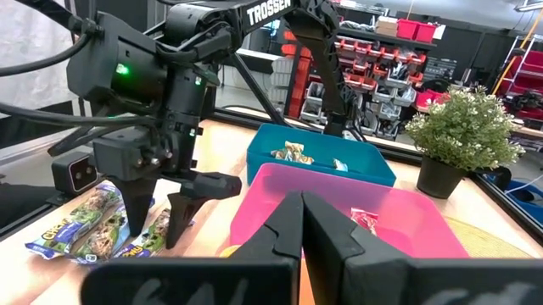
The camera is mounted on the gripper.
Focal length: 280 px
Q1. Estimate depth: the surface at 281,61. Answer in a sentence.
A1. It's roughly 260.0 cm from the lens.

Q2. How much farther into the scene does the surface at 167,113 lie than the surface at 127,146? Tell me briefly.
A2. Roughly 4.3 cm.

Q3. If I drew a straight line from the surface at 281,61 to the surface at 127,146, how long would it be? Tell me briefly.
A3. Around 250.9 cm, point to point.

